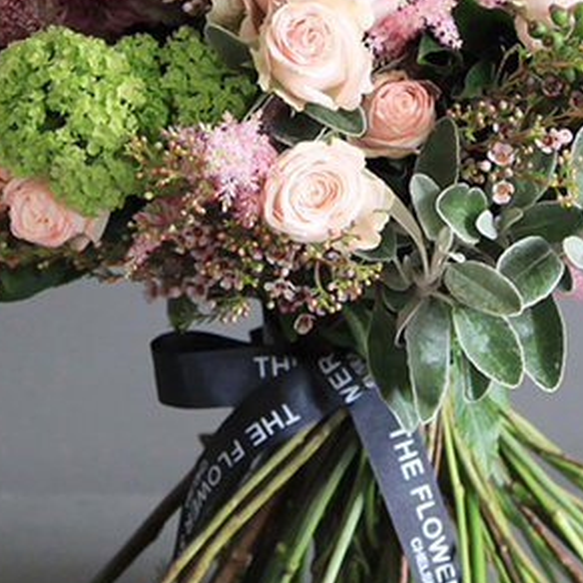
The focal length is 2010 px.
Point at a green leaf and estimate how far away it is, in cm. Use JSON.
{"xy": [391, 367], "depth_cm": 74.9}
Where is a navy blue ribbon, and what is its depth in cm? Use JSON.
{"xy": [389, 453], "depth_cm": 80.3}
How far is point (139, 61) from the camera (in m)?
0.71
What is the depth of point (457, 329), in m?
0.73
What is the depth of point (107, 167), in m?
0.70
